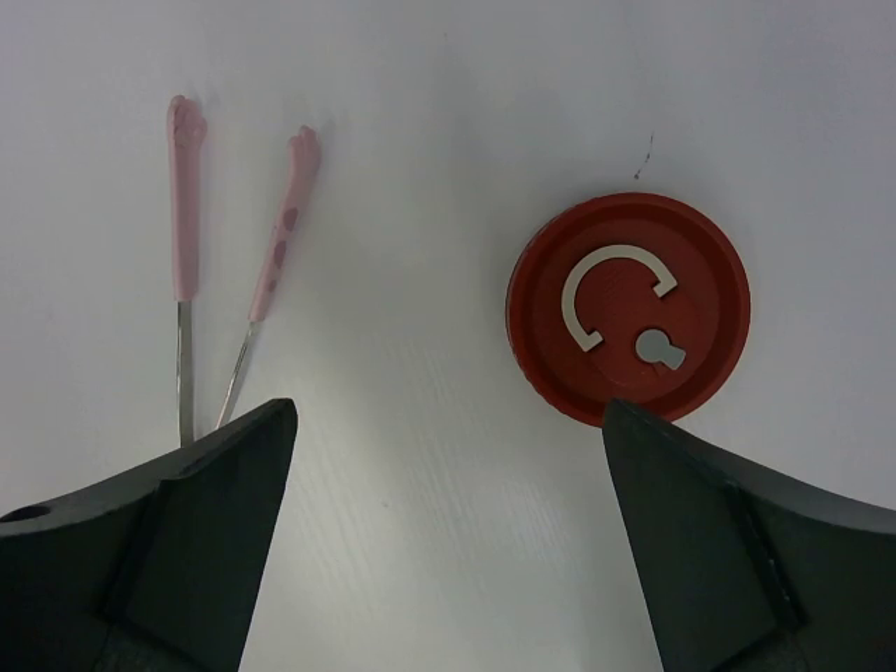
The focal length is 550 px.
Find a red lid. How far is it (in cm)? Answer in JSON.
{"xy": [630, 290], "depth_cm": 26.2}
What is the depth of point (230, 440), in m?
0.111
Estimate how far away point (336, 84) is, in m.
0.271
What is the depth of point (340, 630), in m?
0.309
